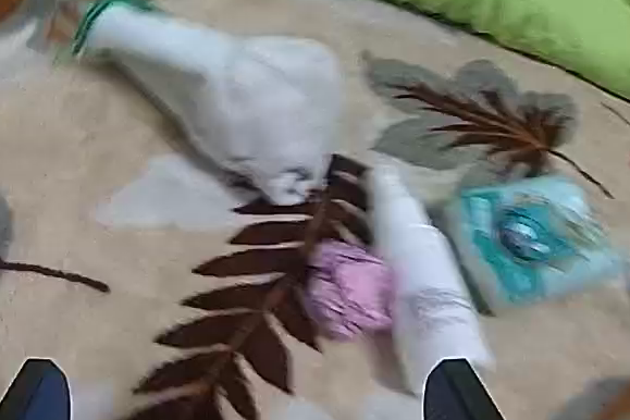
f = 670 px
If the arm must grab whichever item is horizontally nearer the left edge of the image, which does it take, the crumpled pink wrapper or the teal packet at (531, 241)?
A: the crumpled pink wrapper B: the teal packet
A
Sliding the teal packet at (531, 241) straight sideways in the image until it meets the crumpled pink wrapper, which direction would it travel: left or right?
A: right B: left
B
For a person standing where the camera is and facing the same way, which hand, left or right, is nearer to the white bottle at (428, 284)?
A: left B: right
B
